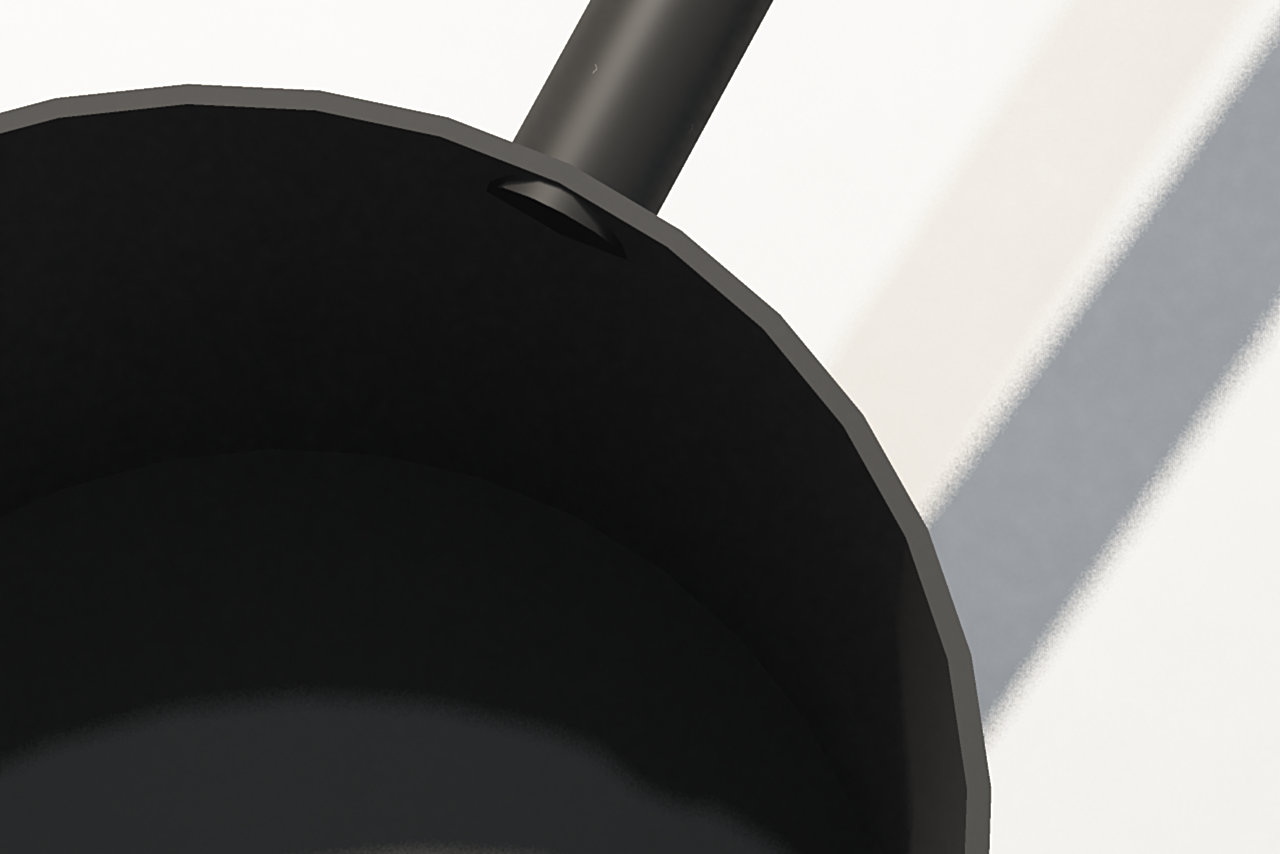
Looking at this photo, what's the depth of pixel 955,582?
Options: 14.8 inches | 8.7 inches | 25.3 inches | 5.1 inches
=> 25.3 inches
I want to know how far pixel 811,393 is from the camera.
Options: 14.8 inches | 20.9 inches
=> 20.9 inches
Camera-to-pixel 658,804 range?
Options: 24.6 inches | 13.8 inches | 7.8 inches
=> 24.6 inches
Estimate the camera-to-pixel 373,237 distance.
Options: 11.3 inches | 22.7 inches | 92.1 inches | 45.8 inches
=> 22.7 inches
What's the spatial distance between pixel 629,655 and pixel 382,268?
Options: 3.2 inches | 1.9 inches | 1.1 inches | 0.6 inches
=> 3.2 inches
